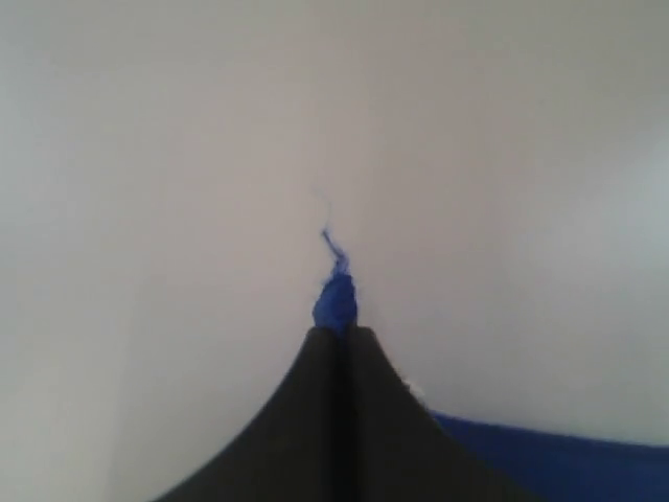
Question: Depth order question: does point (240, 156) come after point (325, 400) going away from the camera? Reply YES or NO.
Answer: YES

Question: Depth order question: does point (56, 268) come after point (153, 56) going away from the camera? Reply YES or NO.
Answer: NO

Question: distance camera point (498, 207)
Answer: about 21.4 centimetres

